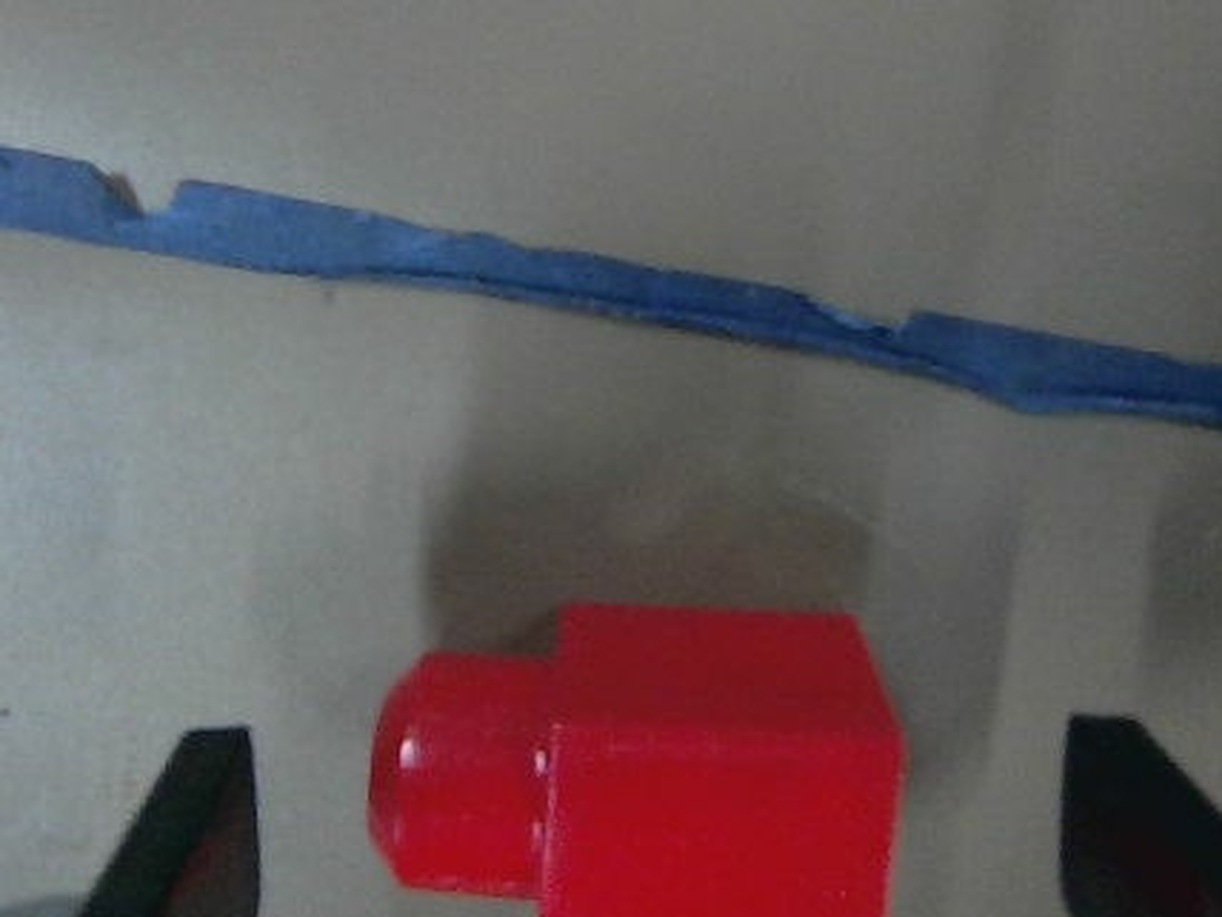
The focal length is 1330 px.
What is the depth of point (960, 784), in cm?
17.2
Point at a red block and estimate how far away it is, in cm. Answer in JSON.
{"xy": [683, 781], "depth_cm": 13.8}
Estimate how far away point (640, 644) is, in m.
0.157
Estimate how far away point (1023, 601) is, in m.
0.167
